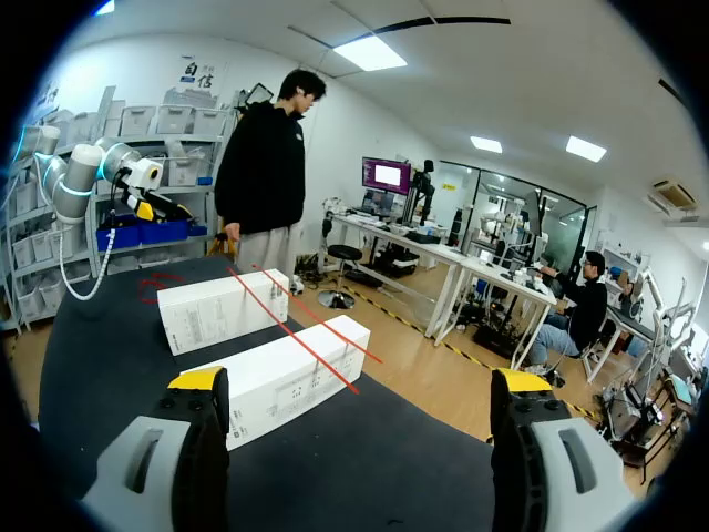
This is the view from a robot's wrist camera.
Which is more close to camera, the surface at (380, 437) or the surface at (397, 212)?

the surface at (380, 437)

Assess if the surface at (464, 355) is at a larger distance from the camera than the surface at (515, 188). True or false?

false

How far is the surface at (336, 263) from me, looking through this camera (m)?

3.08 metres

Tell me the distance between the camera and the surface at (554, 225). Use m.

4.06 metres

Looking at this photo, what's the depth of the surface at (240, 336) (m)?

0.43 metres

